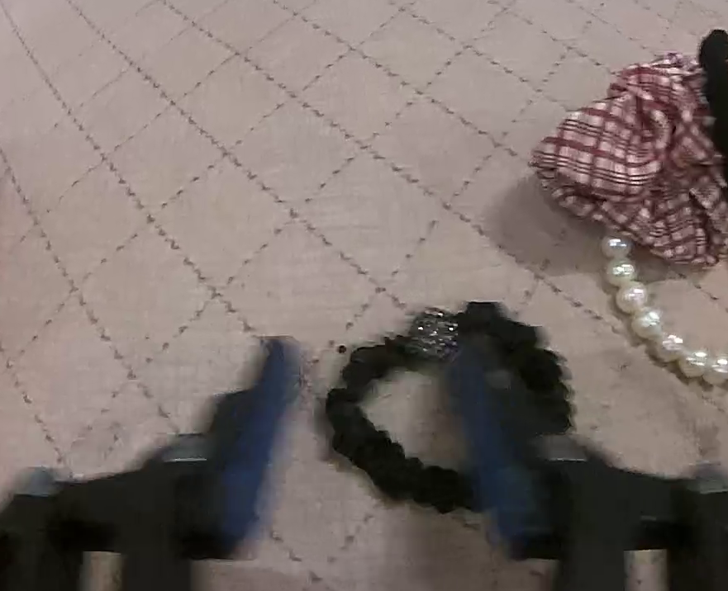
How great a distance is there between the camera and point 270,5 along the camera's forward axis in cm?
19.7

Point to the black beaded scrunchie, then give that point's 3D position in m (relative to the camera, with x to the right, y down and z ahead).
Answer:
[445, 435], at (0.020, 0.035, 0.123)

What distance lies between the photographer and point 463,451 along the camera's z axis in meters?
0.12

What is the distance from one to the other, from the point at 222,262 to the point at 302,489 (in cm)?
6.8

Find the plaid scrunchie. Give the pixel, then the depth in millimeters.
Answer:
[635,171], 114 millimeters

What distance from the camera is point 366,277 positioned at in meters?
0.14

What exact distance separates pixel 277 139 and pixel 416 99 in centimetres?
5.2

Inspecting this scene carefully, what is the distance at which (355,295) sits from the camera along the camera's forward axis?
139 millimetres

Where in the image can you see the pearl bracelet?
[692, 328]

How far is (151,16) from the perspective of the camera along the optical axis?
19.8 cm

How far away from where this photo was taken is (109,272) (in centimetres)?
14.2

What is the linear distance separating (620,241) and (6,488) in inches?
7.76

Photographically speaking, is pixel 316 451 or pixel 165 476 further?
pixel 316 451

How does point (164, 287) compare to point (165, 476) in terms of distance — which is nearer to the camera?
point (165, 476)

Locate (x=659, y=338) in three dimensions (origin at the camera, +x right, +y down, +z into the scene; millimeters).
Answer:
(84, 15, 128)

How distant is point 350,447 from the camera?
11.8 cm

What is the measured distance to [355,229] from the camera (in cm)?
14.8

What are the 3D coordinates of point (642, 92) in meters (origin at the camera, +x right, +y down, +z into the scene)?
(0.075, -0.052, 0.112)

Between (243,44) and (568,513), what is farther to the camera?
(243,44)

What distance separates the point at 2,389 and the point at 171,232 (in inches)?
2.97
